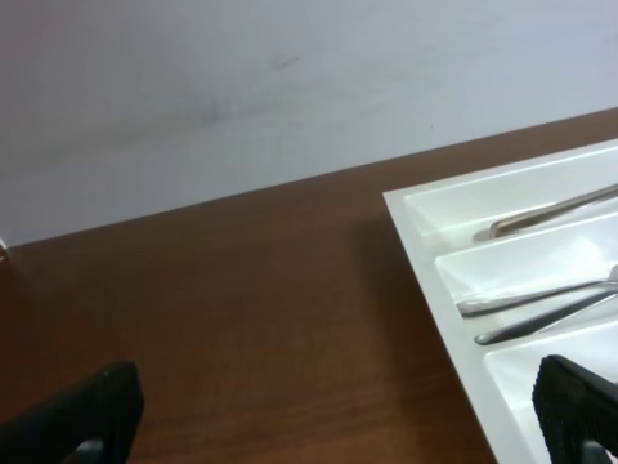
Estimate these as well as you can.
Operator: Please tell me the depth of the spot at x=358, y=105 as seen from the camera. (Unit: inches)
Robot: 23.1
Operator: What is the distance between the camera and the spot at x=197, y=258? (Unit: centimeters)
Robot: 52.8
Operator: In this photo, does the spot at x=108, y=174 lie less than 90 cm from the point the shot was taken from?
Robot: Yes
